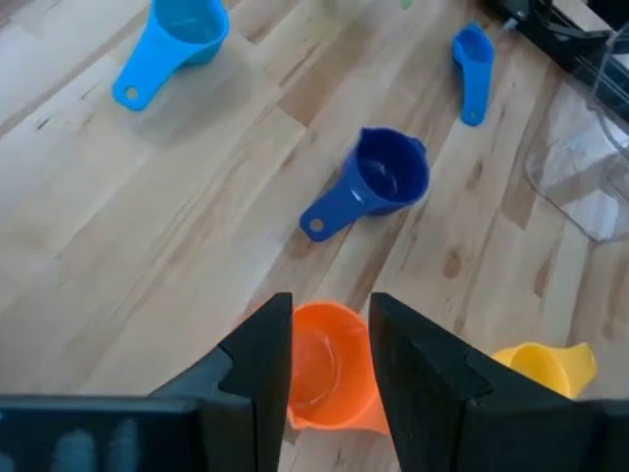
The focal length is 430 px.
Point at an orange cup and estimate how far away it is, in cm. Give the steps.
Location: (334, 392)
Opposite edges: (338, 429), (343, 306)
Apparent size = √((343 − 338)² + (429 − 306)²) = 123 px
Physical size ≈ 8.6 cm
Distance = focal length × physical size ÷ apparent size = 430 × 8.6 ÷ 123 = 30.1 cm
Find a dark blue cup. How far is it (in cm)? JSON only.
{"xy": [375, 159], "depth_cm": 41.5}
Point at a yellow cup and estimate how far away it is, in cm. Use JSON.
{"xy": [561, 369], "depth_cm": 38.3}
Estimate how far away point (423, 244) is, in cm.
42.5
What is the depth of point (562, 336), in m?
0.452
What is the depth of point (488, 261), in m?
0.448
